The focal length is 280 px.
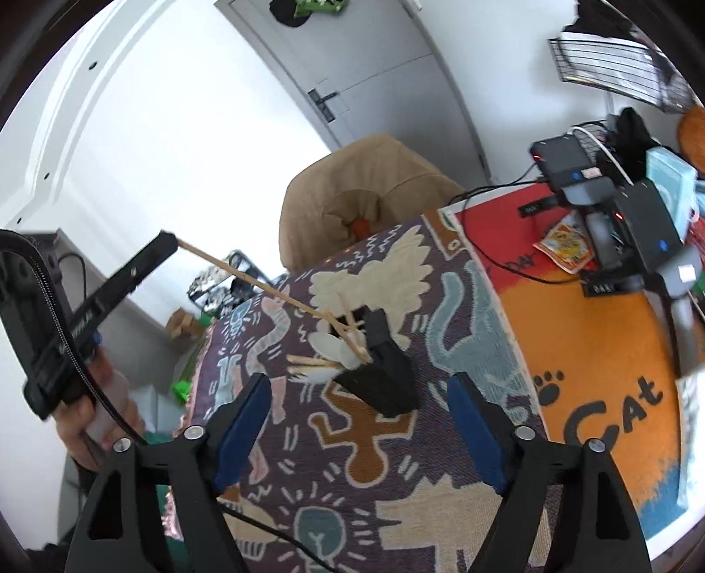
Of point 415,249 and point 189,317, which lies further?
point 189,317

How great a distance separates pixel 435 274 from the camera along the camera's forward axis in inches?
16.63

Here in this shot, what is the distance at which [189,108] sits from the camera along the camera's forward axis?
1.25m

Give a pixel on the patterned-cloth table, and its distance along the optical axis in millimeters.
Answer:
(399, 444), 275 millimeters

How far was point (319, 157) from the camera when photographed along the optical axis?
5.183 ft

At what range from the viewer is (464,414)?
89 mm

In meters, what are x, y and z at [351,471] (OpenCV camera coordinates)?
(-0.003, 0.221, 0.278)

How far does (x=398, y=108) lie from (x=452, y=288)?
4.720 ft

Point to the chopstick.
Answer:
[266,288]

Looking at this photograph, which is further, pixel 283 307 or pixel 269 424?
pixel 283 307

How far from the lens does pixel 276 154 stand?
155.3cm

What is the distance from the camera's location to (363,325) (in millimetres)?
263

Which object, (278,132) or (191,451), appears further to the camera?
(278,132)

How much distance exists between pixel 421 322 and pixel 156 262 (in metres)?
0.33

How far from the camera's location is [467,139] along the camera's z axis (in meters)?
1.47

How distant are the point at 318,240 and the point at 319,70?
116.4 cm

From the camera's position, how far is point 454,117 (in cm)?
137.3

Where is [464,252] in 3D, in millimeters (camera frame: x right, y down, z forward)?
(178, -55, 411)

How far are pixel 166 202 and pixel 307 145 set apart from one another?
1.17 meters
